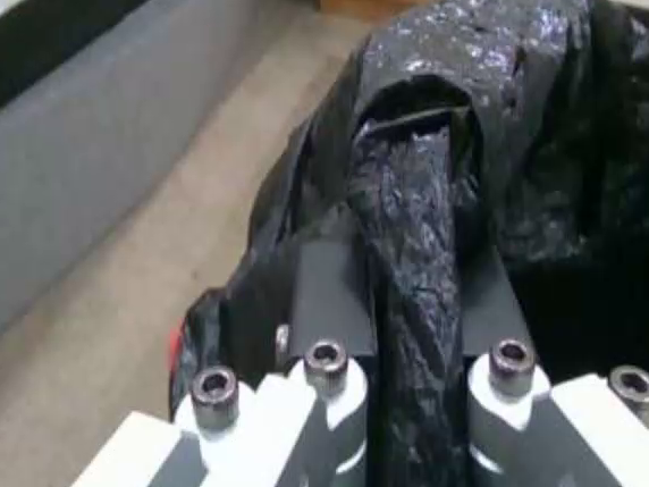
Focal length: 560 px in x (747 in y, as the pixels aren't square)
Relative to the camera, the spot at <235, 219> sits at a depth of 79.7cm.
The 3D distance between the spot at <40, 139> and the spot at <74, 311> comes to 15.5cm.
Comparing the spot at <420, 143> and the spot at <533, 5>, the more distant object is the spot at <533, 5>.
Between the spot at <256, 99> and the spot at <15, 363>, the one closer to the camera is the spot at <15, 363>.
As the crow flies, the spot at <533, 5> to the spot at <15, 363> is 61.9cm.
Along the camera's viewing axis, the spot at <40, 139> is 60.2cm out.
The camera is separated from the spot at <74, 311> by 65.7cm.
